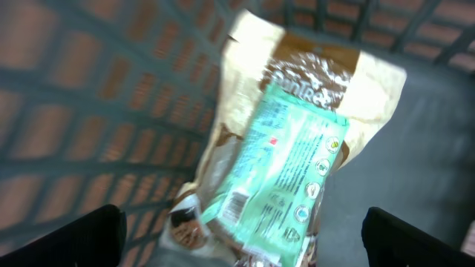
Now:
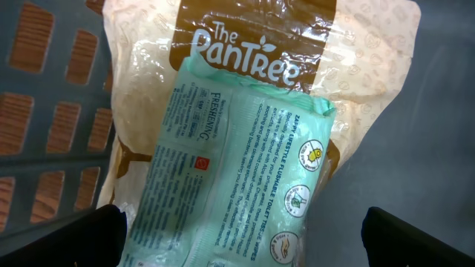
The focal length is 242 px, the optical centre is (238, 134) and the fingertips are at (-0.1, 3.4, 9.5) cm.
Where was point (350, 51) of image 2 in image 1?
[362, 93]
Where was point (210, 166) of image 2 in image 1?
[277, 143]
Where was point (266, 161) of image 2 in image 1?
[307, 144]
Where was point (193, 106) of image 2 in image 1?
[271, 110]
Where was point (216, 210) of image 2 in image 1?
[277, 167]
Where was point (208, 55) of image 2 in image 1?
[281, 85]
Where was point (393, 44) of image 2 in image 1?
[388, 91]
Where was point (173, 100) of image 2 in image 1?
[261, 106]
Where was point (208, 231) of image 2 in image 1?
[271, 177]
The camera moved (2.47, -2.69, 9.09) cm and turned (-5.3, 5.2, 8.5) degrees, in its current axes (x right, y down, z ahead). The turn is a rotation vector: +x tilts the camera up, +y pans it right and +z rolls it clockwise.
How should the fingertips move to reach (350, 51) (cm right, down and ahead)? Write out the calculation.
In image 1: (362, 93)
Lens distortion: small
Without the rotation = (362, 93) rotated by (5.3, -5.2, -8.5) degrees = (329, 56)
Parallax in x = 329 - 350 = -21 px
Pixels from centre = 329 - 238 = 91 px
Depth = (focal length * move right - pixels from centre * move ahead) / parallax = (242 * 2.47 - 91 * 9.09) / (-21) = (597.74 - 827.19) / (-21) = -229.45 / (-21) = 10.9 cm
Right of the camera = (x - centre x) * depth / focal length = (350 - 238) * 10.9 / 242 = 5.0 cm
Down from the camera = (y - centre y) * depth / focal length = (51 - 134) * 10.9 / 242 = -3.7 cm
From the fingertips = (right, down, depth) - fingertips = (5.0, -3.7, 10.9) - (-0.1, 3.4, 9.5) = (5.1, -7.1, 1.4) cm
Is that point where the fingertips would close? no
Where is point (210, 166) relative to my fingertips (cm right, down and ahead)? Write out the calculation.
In image 1: (277, 143)
Lens distortion: small
Without the rotation = (277, 143) rotated by (5.3, -5.2, -8.5) degrees = (254, 116)
Parallax in y = 116 - 166 = -50 px
Pixels from centre = 116 - 134 = -18 px
Depth = (focal length * move down - pixels from centre * move ahead) / parallax = (242 * (-2.69) - (-18) * 9.09) / (-50) = (-650.98 - (-163.62)) / (-50) = -487.36 / (-50) = 9.7 cm
Right of the camera = (x - centre x) * depth / focal length = (210 - 238) * 9.7 / 242 = -1.1 cm
Down from the camera = (y - centre y) * depth / focal length = (166 - 134) * 9.7 / 242 = 1.3 cm
From the fingertips = (right, down, depth) - fingertips = (-1.1, 1.3, 9.7) - (-0.1, 3.4, 9.5) = (-1.0, -2.1, 0.2) cm
Is that point where the fingertips would close? maybe
